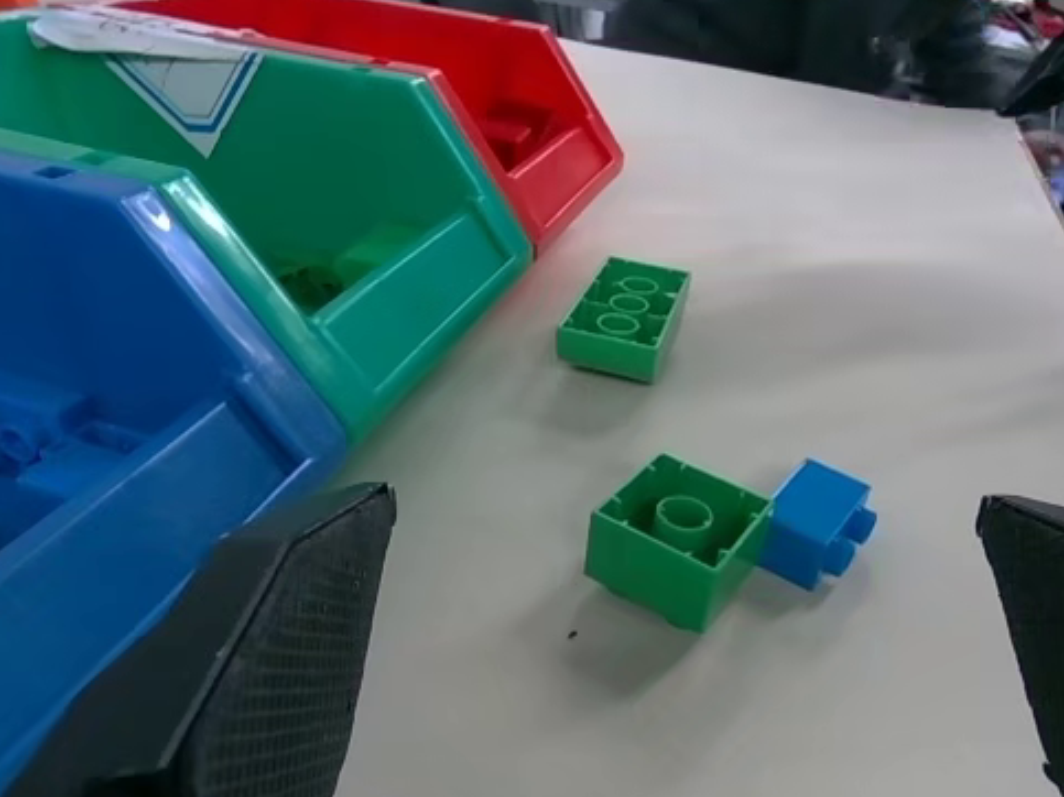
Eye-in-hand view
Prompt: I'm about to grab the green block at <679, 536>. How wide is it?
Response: I'd estimate 3.6 cm.

